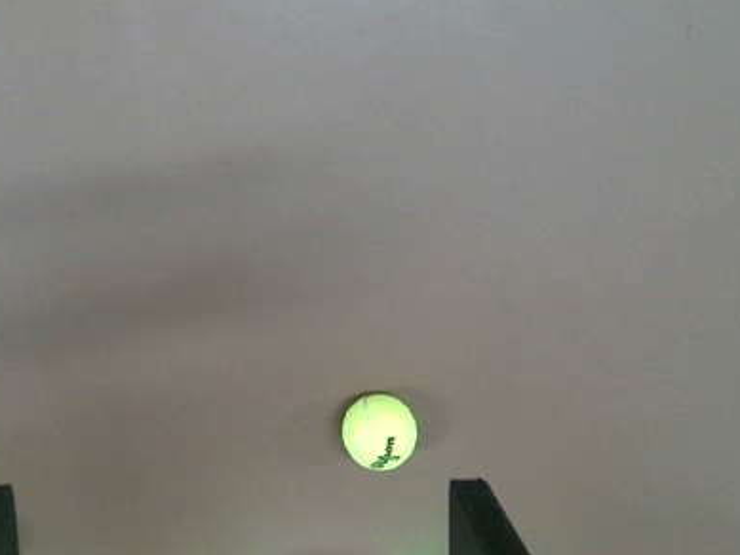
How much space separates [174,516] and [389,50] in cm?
50.1

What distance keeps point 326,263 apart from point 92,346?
236 mm

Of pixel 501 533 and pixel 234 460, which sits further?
pixel 234 460

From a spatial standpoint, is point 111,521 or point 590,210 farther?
point 111,521

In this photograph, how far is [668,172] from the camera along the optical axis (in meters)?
0.68

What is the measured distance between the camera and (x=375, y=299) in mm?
689

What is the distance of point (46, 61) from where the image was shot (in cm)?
58.9

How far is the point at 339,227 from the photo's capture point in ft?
2.17

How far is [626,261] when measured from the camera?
0.70m

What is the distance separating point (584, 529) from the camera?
2.588ft

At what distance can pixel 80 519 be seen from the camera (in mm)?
736

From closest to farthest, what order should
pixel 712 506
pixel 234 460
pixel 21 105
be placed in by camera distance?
pixel 21 105
pixel 234 460
pixel 712 506

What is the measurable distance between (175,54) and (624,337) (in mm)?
484

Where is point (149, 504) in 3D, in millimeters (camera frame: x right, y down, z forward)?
(-223, 229, 737)

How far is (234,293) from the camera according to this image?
673 millimetres

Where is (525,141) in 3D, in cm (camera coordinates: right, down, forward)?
(13.4, -11.9, 65.4)

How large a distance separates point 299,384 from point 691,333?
0.37 meters

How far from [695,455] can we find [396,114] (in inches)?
17.70

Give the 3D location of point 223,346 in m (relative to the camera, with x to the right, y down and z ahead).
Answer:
(-0.139, 0.065, 0.689)

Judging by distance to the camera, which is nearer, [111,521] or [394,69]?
[394,69]

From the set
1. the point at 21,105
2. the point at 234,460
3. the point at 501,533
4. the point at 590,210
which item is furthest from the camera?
the point at 234,460

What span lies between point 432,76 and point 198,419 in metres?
0.39

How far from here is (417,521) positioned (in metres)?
0.77
